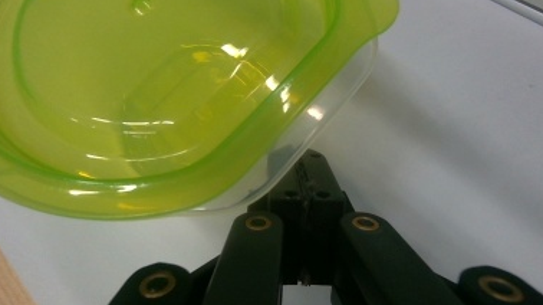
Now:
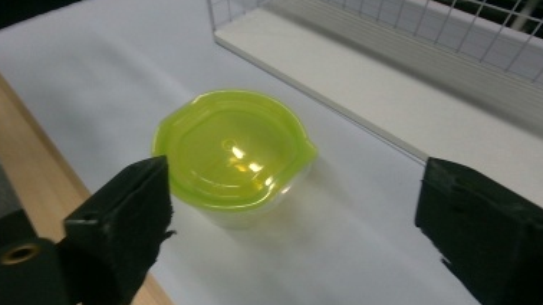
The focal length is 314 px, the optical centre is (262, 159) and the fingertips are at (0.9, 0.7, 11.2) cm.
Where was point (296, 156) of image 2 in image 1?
[328, 26]
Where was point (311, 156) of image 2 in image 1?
[372, 23]
